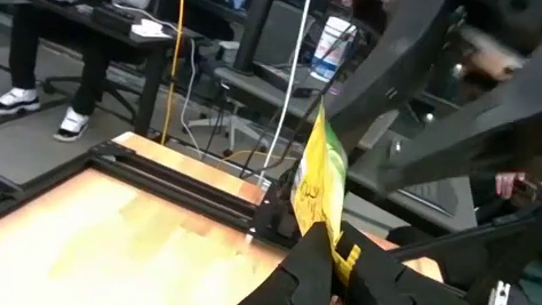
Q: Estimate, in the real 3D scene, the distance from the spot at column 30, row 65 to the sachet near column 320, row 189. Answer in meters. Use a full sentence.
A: The sachet near column 320, row 189 lies at a distance from the spot at column 30, row 65 of about 2.908 m.
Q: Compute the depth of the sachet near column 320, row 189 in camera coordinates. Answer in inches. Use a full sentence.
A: In this image, the depth of the sachet near column 320, row 189 is roughly 4.3 in.
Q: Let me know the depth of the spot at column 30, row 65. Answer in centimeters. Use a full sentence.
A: The distance between the lens and the spot at column 30, row 65 is 250.4 cm.
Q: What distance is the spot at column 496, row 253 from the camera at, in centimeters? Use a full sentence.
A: From where the picture was taken, the spot at column 496, row 253 is about 58.9 cm away.
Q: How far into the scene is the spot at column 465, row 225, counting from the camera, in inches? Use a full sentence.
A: The depth of the spot at column 465, row 225 is 33.1 in.
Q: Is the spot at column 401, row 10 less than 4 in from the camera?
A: no
